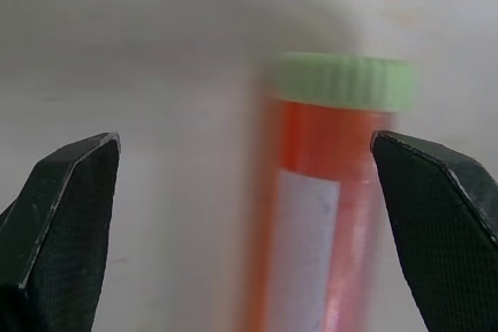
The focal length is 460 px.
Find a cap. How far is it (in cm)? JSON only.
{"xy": [321, 78], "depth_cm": 12.1}
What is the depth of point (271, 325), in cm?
13.4
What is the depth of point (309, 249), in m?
0.13
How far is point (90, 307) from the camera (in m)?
0.08
